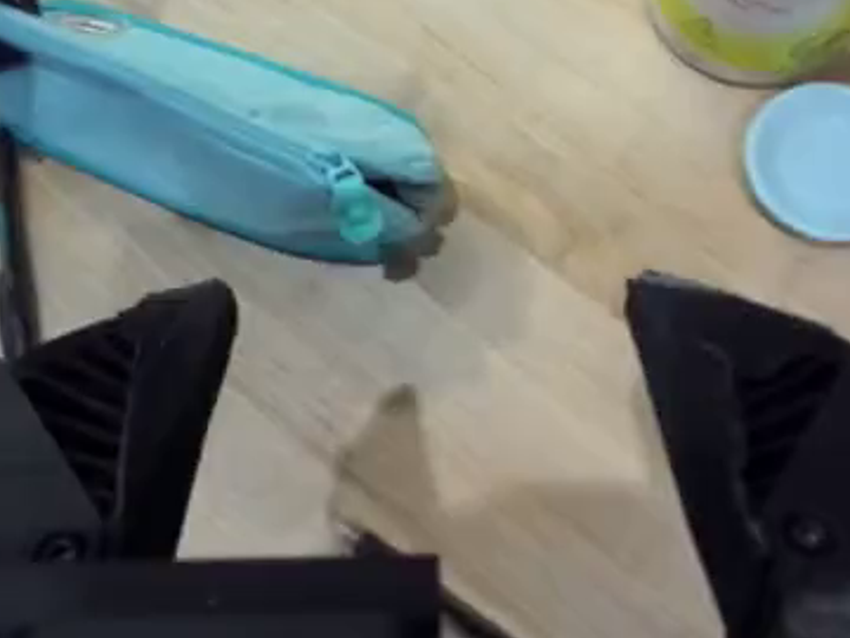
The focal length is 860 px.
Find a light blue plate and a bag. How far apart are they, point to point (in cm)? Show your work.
Light blue plate: at (832, 164), depth ≈ 41.1 cm
Bag: at (286, 159), depth ≈ 33.4 cm
Difference in the image plane ≈ 24.7 cm
Depth difference = 41.1 − 33.4 = 7.7 cm
Total distance = √(difference in the image plane² + depth difference²) = √(24.7² + 7.7²) = 25.9 cm
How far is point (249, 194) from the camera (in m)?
0.366
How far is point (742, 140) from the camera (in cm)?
42.8
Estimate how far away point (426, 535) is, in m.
0.388
